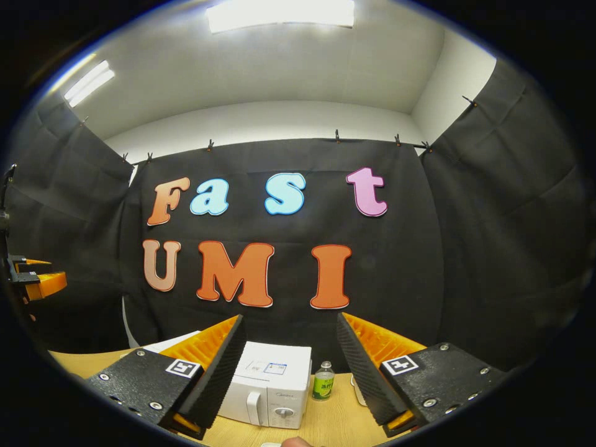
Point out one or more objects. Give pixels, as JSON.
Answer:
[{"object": "wooden table", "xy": [332, 417]}, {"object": "white microwave", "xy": [269, 385]}, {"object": "green bottle", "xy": [323, 382]}]

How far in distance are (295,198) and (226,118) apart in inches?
62.41

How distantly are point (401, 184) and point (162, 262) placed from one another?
1.203m

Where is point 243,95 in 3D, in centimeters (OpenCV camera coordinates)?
(-57.8, -159.5, 168.9)

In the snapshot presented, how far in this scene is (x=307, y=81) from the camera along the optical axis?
4.993ft

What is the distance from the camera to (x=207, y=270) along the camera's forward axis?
2.421 ft

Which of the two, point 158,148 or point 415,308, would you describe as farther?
point 158,148

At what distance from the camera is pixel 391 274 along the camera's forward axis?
695 mm

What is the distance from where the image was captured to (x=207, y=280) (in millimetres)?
725

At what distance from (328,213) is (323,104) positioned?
5.695 ft

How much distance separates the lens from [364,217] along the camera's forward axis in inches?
30.70

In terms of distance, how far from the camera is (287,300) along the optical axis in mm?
686

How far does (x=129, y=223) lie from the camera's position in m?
0.841

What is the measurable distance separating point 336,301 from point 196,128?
6.818 ft

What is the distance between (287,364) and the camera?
364 millimetres

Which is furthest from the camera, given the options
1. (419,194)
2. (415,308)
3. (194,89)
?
(194,89)

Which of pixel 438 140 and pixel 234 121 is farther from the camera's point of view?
pixel 234 121

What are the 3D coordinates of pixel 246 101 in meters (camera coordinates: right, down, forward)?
(-0.557, -1.576, 1.796)
